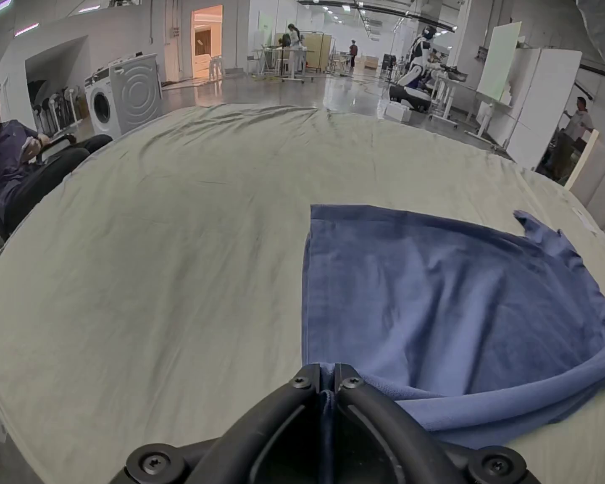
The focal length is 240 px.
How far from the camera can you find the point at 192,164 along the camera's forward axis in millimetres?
468

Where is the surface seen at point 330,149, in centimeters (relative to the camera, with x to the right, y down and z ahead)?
(6.1, -21.6, 53.0)

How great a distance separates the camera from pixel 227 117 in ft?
2.375

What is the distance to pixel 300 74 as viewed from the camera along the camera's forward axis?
16.371ft

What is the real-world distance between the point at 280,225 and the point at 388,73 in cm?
679.0

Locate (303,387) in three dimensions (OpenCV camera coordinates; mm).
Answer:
(0, 57, 82)

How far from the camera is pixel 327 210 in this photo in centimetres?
33.7

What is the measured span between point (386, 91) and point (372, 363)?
214.40 inches

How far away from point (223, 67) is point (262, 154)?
6692 millimetres

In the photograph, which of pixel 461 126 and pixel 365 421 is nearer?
pixel 365 421

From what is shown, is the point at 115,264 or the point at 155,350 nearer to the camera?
the point at 155,350

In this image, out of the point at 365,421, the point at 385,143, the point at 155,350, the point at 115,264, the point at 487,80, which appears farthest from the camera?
the point at 487,80

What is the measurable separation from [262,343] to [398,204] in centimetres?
31.1

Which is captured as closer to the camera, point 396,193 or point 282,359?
point 282,359

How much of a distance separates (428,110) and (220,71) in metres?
4.961

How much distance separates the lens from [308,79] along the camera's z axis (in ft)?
15.587

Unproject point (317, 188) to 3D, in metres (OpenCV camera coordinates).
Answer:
(0.025, -0.091, 0.401)

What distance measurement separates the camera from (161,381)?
172 millimetres

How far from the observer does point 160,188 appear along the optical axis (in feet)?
1.314

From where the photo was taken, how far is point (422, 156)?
0.564m

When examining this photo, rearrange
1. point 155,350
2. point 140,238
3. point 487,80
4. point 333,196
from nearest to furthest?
point 155,350 → point 140,238 → point 333,196 → point 487,80

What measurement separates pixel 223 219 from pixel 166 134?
52.6 cm

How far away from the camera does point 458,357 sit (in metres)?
0.191
